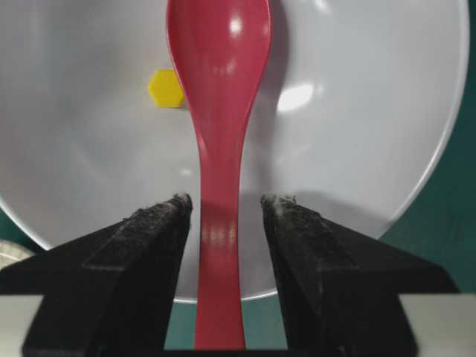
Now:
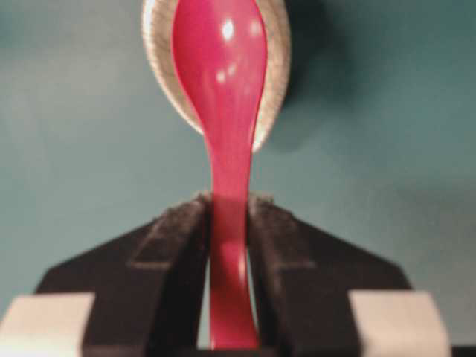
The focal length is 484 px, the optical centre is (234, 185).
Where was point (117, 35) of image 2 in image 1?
out of view
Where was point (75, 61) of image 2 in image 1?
out of view
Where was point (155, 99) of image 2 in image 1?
out of view
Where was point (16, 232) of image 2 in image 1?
out of view
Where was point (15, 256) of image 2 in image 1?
out of view
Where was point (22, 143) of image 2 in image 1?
out of view
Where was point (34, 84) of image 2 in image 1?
out of view
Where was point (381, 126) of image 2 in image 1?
out of view
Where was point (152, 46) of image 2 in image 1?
out of view
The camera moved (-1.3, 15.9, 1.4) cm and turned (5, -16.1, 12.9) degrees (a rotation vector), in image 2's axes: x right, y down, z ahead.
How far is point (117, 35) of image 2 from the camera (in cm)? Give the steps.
Same point in image 1: out of view, so can't triangulate
Estimated depth ≈ 23.7 cm
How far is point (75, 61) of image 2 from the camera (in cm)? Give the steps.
Same point in image 1: out of view, so can't triangulate
Estimated depth ≈ 24.5 cm
